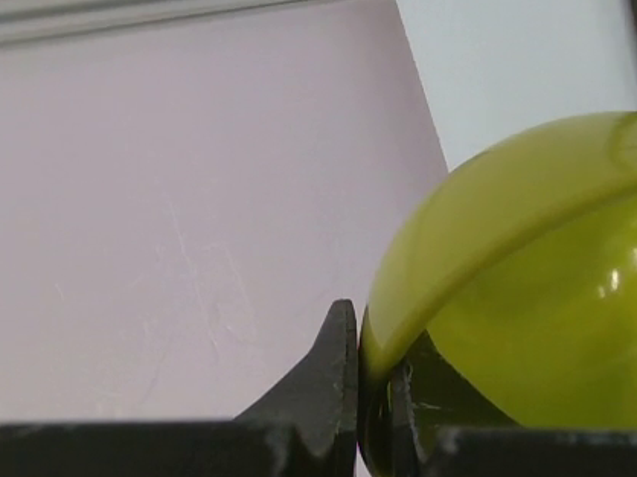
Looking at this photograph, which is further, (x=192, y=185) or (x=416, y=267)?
(x=192, y=185)

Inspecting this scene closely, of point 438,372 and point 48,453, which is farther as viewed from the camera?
point 438,372

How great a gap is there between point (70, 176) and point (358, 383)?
0.476 m

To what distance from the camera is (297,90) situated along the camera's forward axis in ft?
1.850

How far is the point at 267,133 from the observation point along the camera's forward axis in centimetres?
55.4

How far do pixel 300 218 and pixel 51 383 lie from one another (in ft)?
0.800

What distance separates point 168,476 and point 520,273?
143mm

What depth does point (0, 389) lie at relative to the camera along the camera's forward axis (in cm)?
49.1

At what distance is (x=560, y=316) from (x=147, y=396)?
421 mm

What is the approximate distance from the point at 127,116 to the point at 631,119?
0.482m

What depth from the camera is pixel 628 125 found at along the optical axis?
4.18 inches

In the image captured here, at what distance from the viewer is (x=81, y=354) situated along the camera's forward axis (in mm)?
505

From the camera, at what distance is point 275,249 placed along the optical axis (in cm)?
54.6

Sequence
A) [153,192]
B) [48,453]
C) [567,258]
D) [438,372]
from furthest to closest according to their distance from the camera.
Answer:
[153,192] > [567,258] > [438,372] > [48,453]

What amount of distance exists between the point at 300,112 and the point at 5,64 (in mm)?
244

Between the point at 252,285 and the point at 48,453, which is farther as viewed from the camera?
the point at 252,285

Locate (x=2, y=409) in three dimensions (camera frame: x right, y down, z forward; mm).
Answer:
(-244, 132, 490)

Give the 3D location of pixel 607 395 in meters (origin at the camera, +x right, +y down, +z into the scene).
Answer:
(0.081, 0.044, 0.159)

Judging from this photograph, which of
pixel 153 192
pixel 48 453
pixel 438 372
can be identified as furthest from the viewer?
pixel 153 192

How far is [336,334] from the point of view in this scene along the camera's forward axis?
11.3 centimetres

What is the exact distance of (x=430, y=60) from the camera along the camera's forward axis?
1.623 ft

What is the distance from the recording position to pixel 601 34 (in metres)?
0.306

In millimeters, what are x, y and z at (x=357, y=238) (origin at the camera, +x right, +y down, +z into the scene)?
(38, 0, 564)
